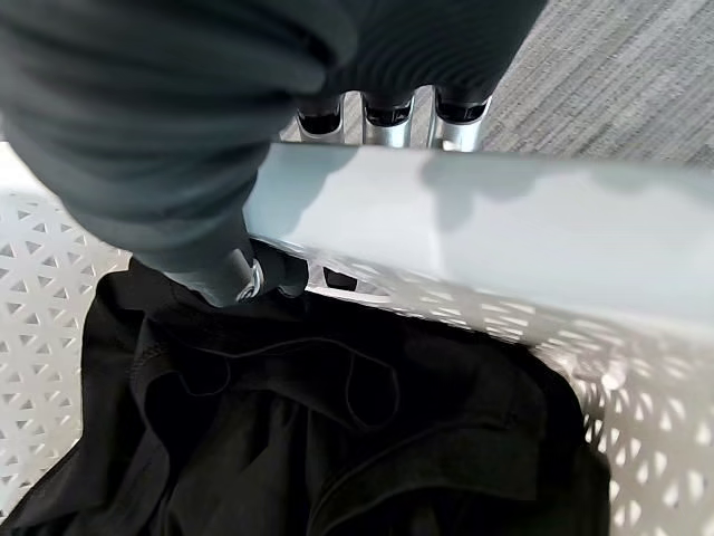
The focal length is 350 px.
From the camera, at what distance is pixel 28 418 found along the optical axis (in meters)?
0.179

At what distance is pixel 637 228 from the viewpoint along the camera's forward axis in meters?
0.049

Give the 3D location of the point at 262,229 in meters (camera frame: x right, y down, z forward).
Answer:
(-0.017, -0.012, 0.079)

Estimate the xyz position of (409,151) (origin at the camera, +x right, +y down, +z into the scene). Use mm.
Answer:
(13, -24, 63)

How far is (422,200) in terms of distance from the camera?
6.2cm

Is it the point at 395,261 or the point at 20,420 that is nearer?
the point at 395,261

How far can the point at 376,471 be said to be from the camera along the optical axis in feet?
0.407

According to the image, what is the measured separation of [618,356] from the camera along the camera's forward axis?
8.2 cm

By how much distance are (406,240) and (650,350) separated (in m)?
0.050

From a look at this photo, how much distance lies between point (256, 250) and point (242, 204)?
0.083 feet

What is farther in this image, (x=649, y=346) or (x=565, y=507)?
(x=565, y=507)

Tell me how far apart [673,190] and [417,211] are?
0.113 ft

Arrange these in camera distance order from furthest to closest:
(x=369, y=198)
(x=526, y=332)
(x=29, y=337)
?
1. (x=29, y=337)
2. (x=526, y=332)
3. (x=369, y=198)

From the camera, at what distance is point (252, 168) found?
0.197ft

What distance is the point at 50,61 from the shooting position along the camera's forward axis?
0.034m

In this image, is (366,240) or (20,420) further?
(20,420)

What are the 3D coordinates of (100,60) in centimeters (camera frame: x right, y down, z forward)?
(-2.4, -2.2, 3.5)

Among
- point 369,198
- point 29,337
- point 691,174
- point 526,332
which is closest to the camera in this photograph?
point 691,174

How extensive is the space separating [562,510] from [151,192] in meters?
0.136

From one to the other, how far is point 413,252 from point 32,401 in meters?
0.217

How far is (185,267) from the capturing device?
0.245ft

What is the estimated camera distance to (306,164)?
2.81 inches

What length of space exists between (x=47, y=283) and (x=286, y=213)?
172mm
